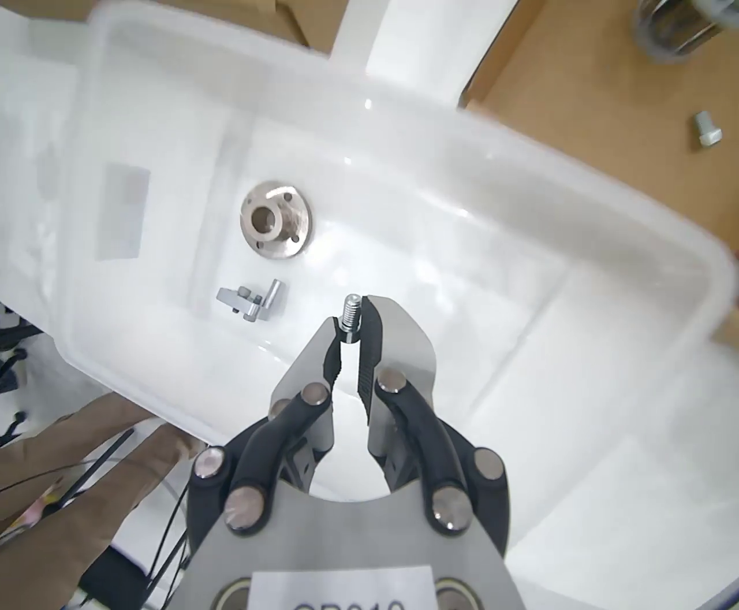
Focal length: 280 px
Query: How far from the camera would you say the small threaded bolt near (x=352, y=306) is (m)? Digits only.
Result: 0.117
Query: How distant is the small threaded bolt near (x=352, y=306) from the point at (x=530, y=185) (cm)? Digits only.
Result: 15.7
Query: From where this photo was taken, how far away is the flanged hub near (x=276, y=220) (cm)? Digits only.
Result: 20.0
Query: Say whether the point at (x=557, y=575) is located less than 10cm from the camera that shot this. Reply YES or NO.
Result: NO
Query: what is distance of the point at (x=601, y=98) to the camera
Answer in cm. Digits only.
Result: 15.5
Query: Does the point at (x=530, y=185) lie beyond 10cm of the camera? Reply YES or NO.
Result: YES
